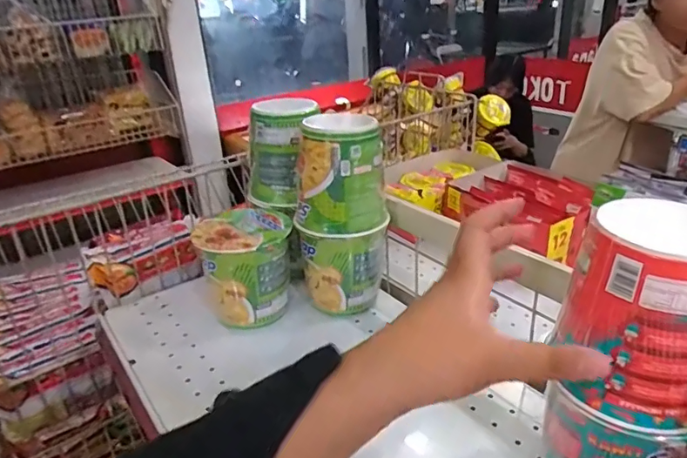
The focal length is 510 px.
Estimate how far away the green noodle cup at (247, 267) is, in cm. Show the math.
Edge pixels: (241, 207), (241, 328)
Actual size ≈ 13.9 cm
Size in pixels = 328 - 207 = 121 px
Depth = focal length * actual size / size in pixels = 510 * 13.9 / 121 = 58.6 cm
